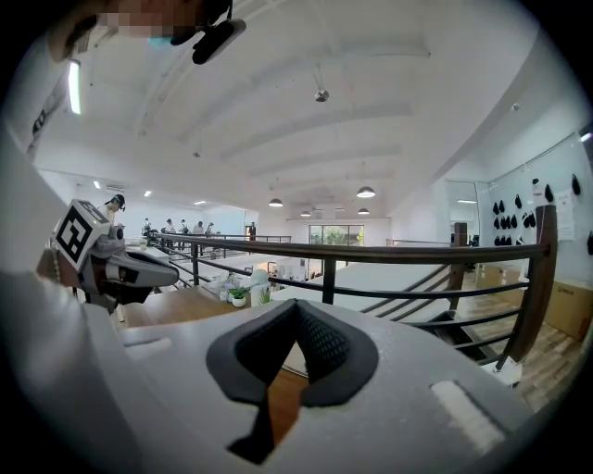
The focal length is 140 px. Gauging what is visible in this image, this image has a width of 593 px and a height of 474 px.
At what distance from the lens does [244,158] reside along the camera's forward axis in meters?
4.02

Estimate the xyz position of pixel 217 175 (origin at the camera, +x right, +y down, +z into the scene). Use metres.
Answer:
(-2.645, -1.995, 4.187)

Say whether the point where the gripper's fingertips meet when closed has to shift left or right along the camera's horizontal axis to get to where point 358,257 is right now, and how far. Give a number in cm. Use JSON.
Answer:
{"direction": "right", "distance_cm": 30.1}

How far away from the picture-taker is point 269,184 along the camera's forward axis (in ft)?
17.99

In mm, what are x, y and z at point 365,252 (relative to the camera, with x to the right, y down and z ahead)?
(325, 83, 612)

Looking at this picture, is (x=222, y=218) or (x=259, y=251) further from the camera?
(x=222, y=218)

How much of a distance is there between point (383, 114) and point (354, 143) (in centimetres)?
105.9

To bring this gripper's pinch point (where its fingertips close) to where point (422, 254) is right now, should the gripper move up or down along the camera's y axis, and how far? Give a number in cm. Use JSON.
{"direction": "down", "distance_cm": 3.5}

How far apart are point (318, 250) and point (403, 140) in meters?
4.00

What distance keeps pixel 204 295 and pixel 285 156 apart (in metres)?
4.26

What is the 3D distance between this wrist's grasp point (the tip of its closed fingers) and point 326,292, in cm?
66.1

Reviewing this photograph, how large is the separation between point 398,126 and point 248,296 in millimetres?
4067

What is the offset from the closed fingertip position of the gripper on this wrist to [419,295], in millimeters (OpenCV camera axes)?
(607, 246, 414)

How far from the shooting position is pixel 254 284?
0.53 metres

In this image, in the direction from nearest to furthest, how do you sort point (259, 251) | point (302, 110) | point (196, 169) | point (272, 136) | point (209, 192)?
point (259, 251) < point (302, 110) < point (272, 136) < point (196, 169) < point (209, 192)

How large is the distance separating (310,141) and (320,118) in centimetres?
75.4

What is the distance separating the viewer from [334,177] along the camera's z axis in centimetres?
467.8

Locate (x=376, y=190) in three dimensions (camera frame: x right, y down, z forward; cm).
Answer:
(303.7, -166.2, 473.1)

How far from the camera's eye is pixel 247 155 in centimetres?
385.7

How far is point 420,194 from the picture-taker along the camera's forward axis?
2486 millimetres

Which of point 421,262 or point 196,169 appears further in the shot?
point 196,169

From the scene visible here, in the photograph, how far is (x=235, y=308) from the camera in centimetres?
55.0

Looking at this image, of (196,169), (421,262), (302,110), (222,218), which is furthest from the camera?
(222,218)

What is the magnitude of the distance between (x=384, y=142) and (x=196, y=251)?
442.9cm

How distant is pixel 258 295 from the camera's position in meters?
0.51

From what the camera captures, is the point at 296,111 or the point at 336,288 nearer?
the point at 336,288

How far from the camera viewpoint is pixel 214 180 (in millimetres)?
4181
